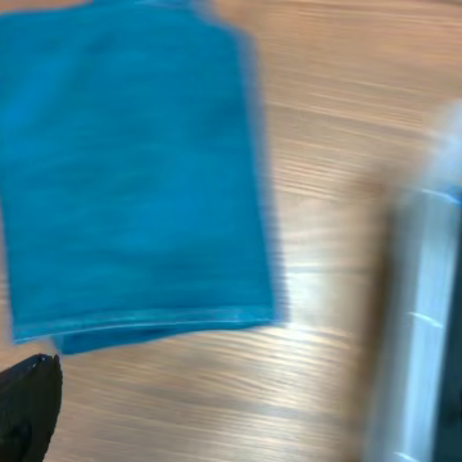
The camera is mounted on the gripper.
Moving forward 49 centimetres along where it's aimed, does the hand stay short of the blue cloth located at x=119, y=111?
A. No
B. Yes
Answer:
A.
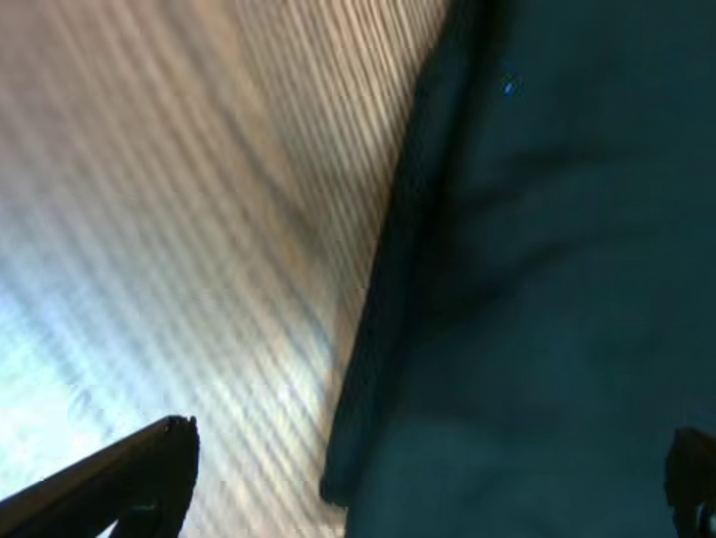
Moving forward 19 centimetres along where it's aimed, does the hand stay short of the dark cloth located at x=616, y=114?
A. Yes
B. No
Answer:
B.
